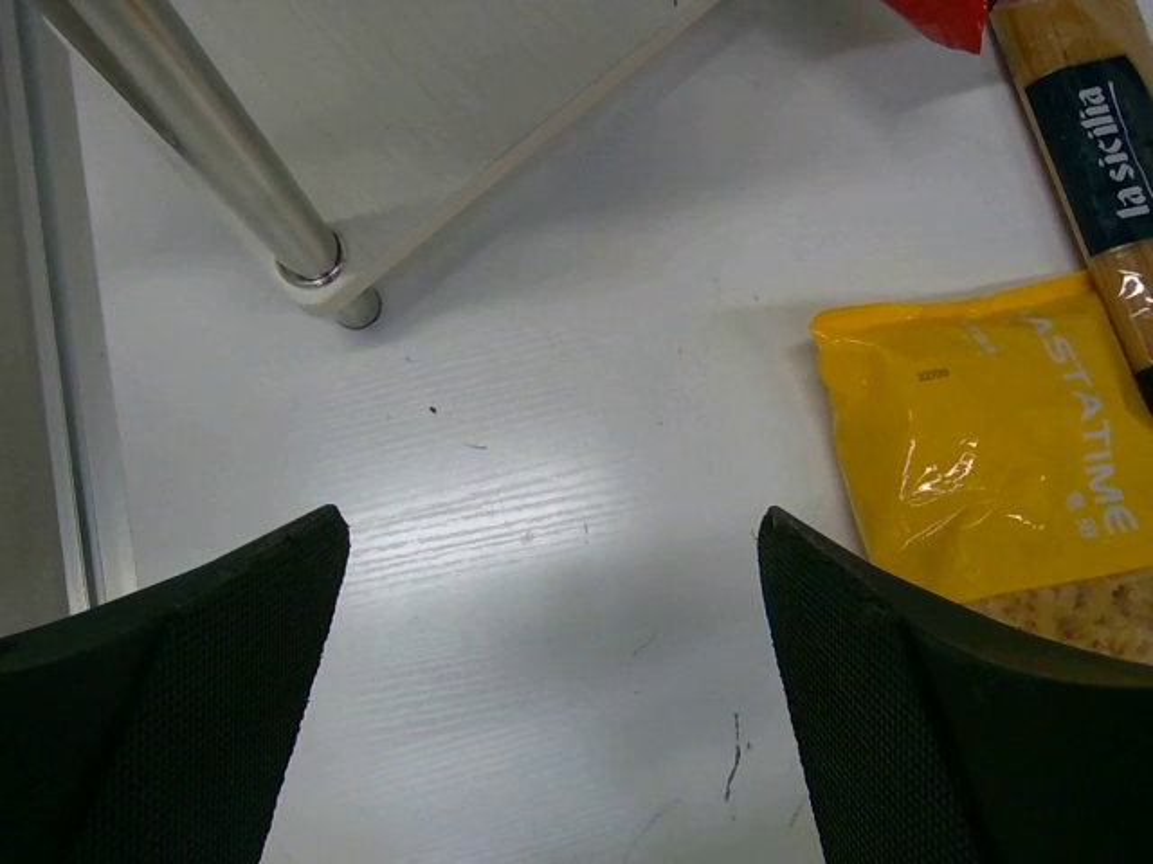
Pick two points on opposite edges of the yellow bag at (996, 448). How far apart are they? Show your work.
True size: about 14.2 cm
Endpoints: (968, 301), (1023, 589)
Apparent size = sqrt((1023 - 968)^2 + (589 - 301)^2) = 293 px
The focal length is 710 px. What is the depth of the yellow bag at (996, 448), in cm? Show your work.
Depth = focal length * true size / apparent size = 710 * 14.2 / 293 = 34.4 cm
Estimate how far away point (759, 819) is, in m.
0.333
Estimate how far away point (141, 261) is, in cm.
36.7
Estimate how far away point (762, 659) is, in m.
0.345
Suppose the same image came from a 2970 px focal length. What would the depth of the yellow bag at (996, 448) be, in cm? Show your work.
Depth = focal length * true size / apparent size = 2970 * 14.2 / 293 = 143.9 cm
